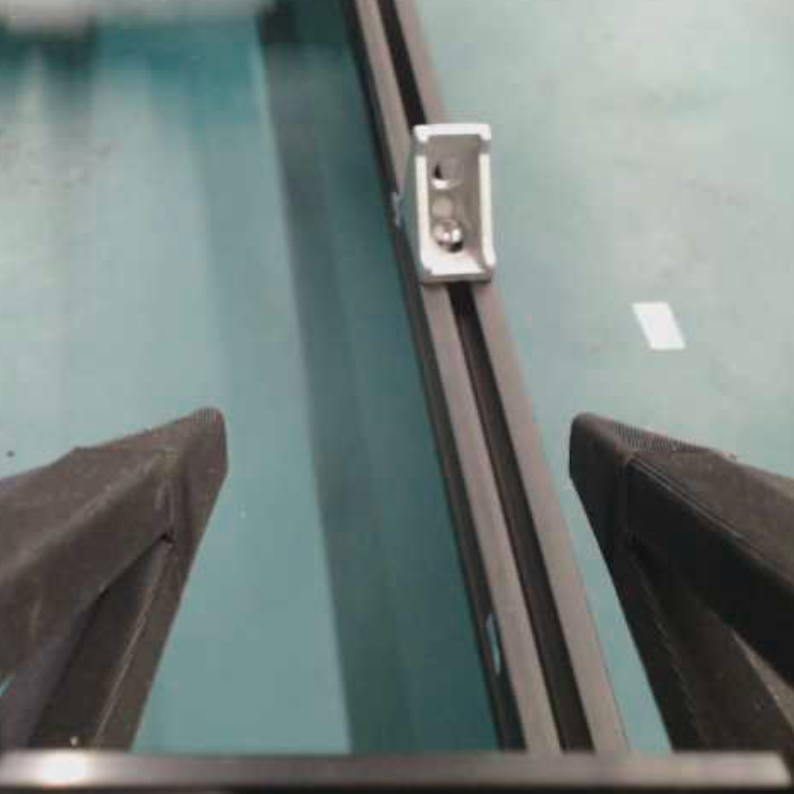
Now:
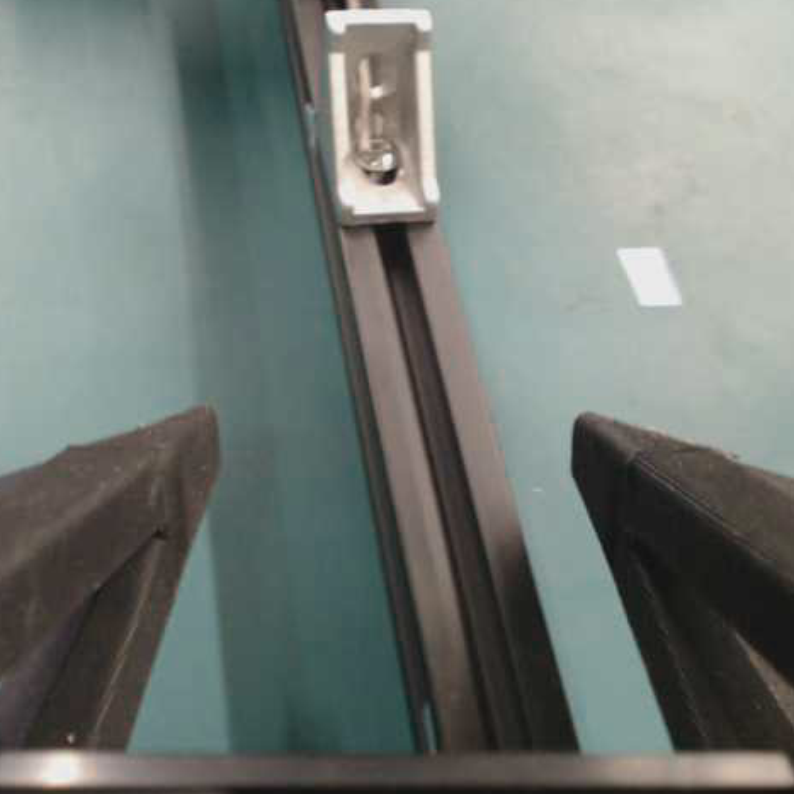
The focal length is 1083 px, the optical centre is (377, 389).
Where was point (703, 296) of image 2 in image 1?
[703, 342]
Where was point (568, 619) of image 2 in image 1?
[595, 583]
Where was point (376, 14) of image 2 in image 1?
[450, 127]
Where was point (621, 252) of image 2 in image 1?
[636, 305]
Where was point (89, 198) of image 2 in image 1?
[218, 263]
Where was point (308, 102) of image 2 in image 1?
[395, 192]
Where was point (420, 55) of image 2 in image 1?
[482, 156]
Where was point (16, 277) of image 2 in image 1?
[166, 324]
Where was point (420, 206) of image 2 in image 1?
[481, 268]
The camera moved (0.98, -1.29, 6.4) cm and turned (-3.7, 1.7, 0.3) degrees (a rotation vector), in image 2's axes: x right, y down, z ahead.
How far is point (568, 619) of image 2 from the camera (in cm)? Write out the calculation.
Same point in image 1: (595, 583)
Lens distortion: small
With the camera's turn undone = (595, 583) rotated by (3.7, -1.7, -0.3) degrees = (561, 510)
Parallax in y = 510 - 619 = -109 px
Pixels from centre = 510 - 389 = 121 px
Depth = (focal length × move down - pixels from centre × move ahead) / parallax = (1083 × (-1.29) - 121 × 6.4) / (-109) = (-1397.07 - 774.4) / (-109) = -2171.47 / (-109) = 19.9 cm
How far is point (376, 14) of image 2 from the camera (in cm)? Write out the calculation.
Same point in image 1: (450, 127)
Lens distortion: small
With the camera's turn undone = (450, 127) rotated by (3.7, -1.7, -0.3) degrees = (417, 52)
Parallax in x = 417 - 376 = 41 px
Pixels from centre = 417 - 377 = 40 px
Depth = (focal length × move right - pixels from centre × move ahead) / parallax = (1083 × 0.98 - 40 × 6.4) / 41 = (1061.34 - 256) / 41 = 805.34 / 41 = 19.6 cm
